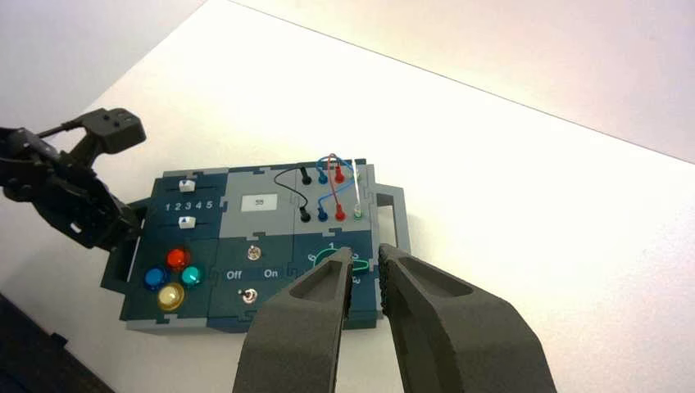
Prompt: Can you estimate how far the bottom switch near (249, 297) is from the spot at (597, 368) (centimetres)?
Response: 44.6

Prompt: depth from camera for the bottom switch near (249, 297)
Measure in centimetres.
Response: 41.2

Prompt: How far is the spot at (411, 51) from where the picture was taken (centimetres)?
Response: 68.8

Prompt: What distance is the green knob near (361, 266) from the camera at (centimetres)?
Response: 42.1

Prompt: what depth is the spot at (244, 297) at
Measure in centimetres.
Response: 41.3

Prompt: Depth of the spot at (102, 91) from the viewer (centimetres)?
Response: 72.2

